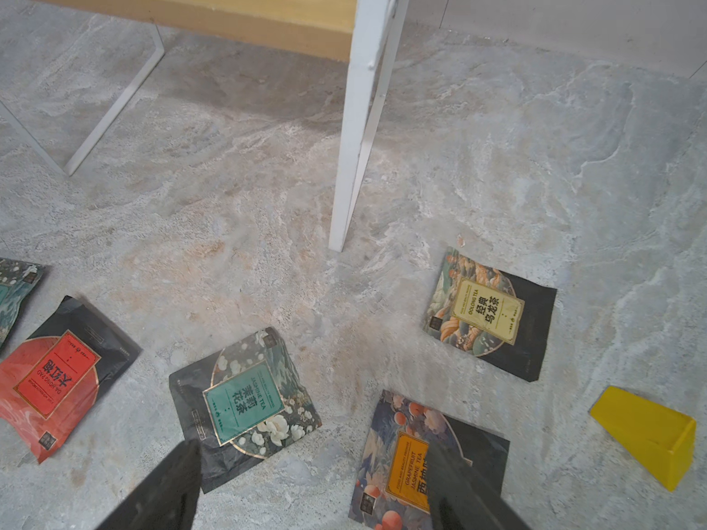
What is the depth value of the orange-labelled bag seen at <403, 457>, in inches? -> 8.2 in
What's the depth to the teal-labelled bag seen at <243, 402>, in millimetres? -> 210 mm
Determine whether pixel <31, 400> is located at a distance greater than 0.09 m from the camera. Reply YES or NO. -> YES
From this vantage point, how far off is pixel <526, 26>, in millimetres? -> 441 mm
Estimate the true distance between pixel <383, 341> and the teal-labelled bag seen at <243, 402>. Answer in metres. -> 0.114 m
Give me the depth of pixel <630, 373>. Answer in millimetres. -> 258 mm
